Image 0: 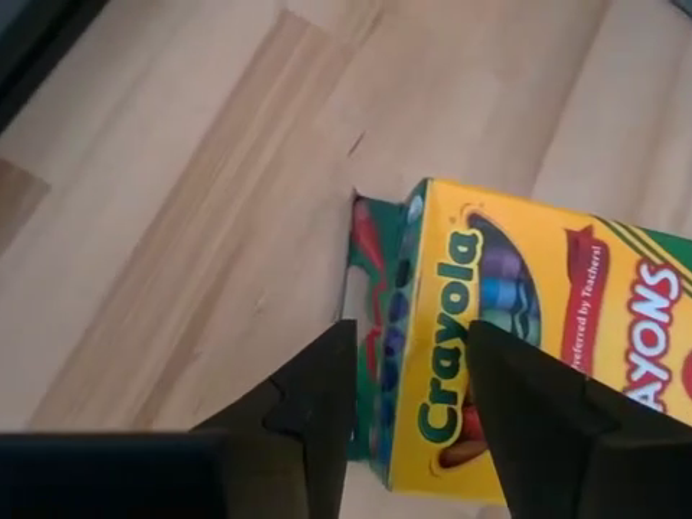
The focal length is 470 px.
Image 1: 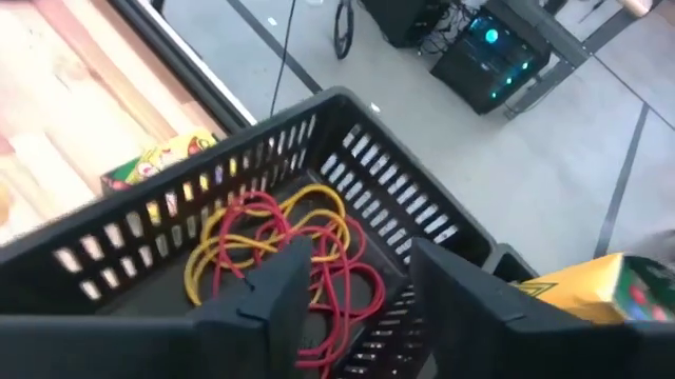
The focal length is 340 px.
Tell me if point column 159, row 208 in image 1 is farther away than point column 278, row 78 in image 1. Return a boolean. false
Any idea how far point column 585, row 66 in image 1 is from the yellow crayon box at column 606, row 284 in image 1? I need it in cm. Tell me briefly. Estimated: 423.2 centimetres.
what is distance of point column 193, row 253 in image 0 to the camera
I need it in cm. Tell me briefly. Roughly 11.8 centimetres from the viewpoint.
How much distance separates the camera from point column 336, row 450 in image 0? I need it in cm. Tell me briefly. 8.0 centimetres.
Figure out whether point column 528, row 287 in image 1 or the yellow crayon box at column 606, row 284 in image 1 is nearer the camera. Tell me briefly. The yellow crayon box at column 606, row 284 in image 1.
